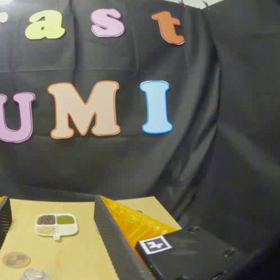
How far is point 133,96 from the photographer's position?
89.4cm

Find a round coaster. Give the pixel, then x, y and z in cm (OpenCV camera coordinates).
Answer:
(16, 259), at (-28.2, 40.9, 33.2)

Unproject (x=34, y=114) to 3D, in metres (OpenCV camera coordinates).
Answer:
(-0.511, -0.148, 0.783)

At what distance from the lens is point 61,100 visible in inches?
31.65

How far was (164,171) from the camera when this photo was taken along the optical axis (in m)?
0.93

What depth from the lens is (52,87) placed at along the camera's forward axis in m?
0.79

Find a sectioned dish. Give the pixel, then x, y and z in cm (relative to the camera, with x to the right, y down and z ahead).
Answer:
(56, 225), at (-25.7, 35.5, 54.3)

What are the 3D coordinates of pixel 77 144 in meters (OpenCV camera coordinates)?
(-0.295, 0.024, 0.847)

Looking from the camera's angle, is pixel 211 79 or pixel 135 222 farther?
pixel 211 79

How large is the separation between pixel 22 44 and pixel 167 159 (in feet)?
3.44

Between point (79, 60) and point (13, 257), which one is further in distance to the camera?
point (79, 60)

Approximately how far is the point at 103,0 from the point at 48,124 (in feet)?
3.15

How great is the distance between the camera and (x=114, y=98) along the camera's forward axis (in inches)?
34.02

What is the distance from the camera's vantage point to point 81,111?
0.83 meters

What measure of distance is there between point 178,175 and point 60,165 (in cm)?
60.9

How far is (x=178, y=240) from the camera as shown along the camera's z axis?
0.08 m

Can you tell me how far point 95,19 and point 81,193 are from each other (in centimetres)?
111.6

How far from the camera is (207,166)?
0.96 meters

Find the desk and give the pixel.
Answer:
(83, 277)

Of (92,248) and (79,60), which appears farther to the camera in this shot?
(79,60)
